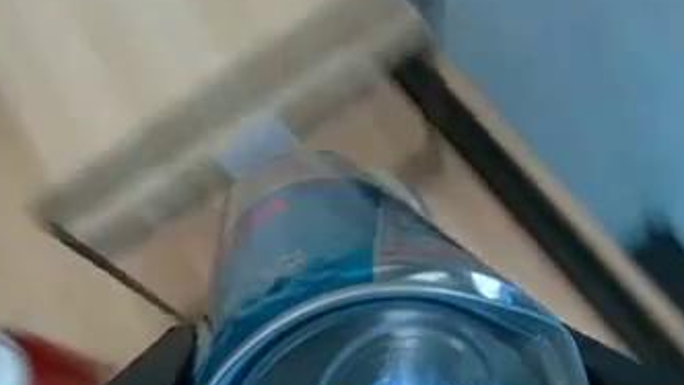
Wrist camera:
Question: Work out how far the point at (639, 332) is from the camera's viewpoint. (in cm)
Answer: about 39.9 centimeters

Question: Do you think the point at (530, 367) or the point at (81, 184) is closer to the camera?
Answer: the point at (530, 367)

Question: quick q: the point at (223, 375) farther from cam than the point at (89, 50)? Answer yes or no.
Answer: no

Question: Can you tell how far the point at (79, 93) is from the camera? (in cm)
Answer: about 36.1 centimeters

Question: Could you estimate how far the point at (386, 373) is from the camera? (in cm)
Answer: about 7.6 centimeters

